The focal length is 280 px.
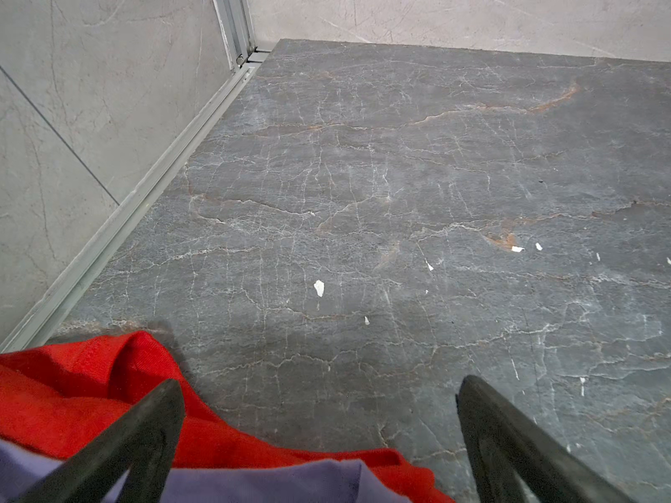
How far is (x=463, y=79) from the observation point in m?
0.30

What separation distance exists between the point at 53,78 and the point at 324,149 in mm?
219

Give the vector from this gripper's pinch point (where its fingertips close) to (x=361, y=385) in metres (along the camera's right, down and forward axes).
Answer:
(0.018, 0.016, 0.051)

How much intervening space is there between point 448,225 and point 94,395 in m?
0.22

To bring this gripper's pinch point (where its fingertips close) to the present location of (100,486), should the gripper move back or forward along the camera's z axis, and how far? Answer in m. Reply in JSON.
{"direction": "back", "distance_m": 0.034}

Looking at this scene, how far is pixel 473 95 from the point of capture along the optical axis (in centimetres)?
28.4

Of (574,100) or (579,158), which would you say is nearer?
(579,158)

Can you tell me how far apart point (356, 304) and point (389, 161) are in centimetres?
12.4

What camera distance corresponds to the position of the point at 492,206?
208mm

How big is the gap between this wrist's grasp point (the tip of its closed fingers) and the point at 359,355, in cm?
6.2

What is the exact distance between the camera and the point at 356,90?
0.30 m

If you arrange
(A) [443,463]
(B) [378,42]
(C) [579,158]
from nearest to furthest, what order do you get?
(A) [443,463], (C) [579,158], (B) [378,42]

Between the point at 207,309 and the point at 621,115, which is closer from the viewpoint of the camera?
the point at 207,309

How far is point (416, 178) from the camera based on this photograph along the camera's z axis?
0.22m

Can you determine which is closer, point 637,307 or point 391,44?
point 637,307

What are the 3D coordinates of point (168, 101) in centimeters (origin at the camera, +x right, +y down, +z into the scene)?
(-19.7, -16.5, 31.6)

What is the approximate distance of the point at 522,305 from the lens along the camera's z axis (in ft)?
0.55

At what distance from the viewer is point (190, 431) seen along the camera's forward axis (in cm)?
11.4

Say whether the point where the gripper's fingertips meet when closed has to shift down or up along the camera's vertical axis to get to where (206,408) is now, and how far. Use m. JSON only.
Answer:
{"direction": "down", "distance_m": 0.024}

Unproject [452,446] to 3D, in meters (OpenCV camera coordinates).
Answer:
(0.053, 0.083, 0.134)

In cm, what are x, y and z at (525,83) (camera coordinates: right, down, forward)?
(19.4, -16.2, 29.3)

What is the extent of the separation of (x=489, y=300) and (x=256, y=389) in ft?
0.46

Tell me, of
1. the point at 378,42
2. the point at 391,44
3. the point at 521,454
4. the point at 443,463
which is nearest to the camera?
the point at 521,454

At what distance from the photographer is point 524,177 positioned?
0.22m

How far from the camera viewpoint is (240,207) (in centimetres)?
21.2

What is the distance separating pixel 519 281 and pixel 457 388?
75 mm

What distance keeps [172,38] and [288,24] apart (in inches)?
6.29
